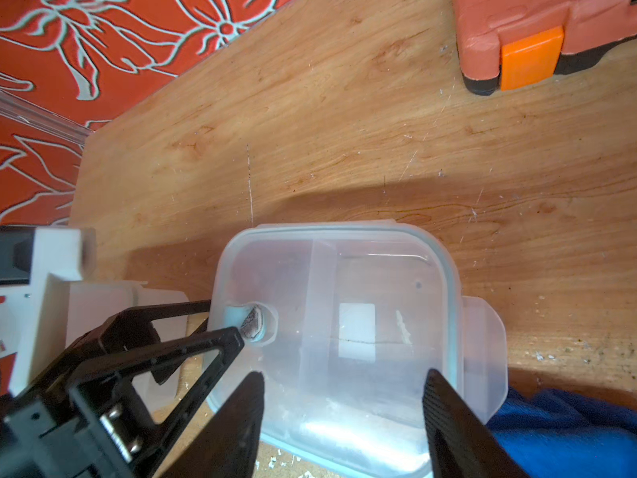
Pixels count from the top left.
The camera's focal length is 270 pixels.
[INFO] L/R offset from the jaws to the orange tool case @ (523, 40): Right 4.7 inches.
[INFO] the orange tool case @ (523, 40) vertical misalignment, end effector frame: Up 4.6 inches.
